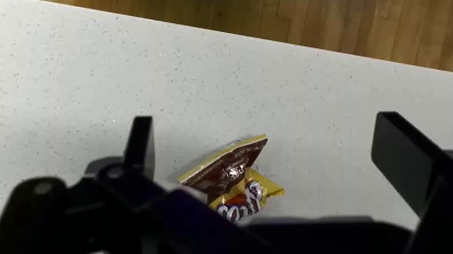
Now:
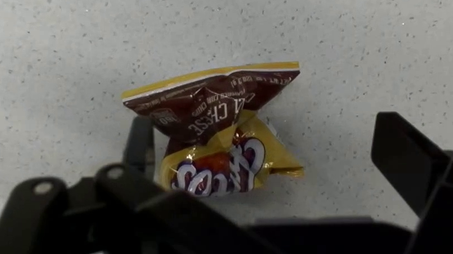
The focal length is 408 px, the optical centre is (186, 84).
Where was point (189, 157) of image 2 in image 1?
[222, 201]
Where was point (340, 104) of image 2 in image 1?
[293, 145]
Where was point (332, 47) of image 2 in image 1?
[279, 116]
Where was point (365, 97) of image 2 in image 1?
[305, 137]
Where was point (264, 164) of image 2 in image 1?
[263, 193]
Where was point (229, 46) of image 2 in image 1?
[223, 132]
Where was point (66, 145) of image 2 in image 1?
hidden
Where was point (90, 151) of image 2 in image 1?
hidden
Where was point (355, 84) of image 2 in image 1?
[297, 132]
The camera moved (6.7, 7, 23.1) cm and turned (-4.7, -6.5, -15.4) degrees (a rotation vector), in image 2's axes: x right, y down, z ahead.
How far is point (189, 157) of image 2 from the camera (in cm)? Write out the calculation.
Same point in image 1: (222, 201)
Lens distortion: small
Without the rotation = (222, 201) rotated by (4.7, 6.5, 15.4) degrees = (240, 178)
Disparity in x = 240 - 189 = 51 px
Pixels from centre = 240 - 186 = 54 px
Depth = (focal length × move right - pixels from centre × move ahead) / disparity = (408 × 6.7 - 54 × 23.1) / 51 = (2733.6 - 1247.4) / 51 = 1486.2 / 51 = 29.1 cm
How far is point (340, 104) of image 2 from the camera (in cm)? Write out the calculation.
Same point in image 1: (293, 145)
Lens distortion: small
Without the rotation = (293, 145) rotated by (4.7, 6.5, 15.4) degrees = (326, 146)
Disparity in y = 146 - 104 = 42 px
Pixels from centre = 146 - 84 = 62 px
Depth = (focal length × move down - pixels from centre × move ahead) / disparity = (408 × 7 - 62 × 23.1) / 42 = (2856 - 1432.2) / 42 = 1423.8 / 42 = 33.9 cm
